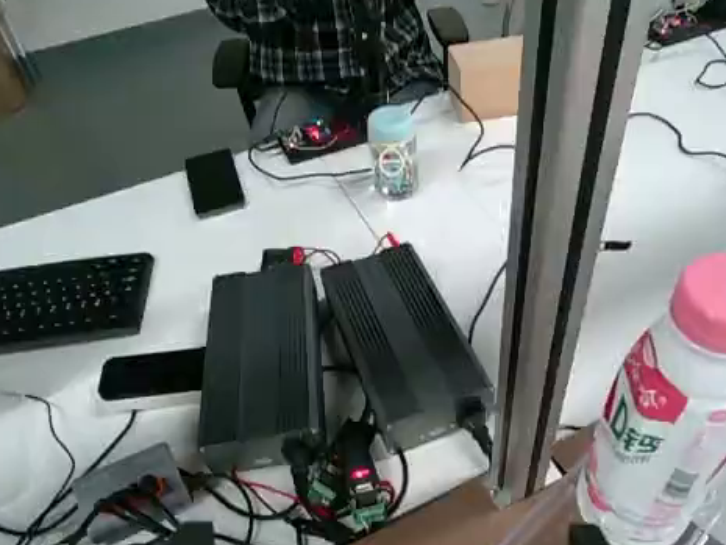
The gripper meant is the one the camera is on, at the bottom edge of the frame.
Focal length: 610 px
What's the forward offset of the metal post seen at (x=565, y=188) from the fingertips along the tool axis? 0.160 m
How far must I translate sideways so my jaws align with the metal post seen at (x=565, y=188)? Right by 0.074 m
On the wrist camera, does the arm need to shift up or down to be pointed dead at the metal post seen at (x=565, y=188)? Up
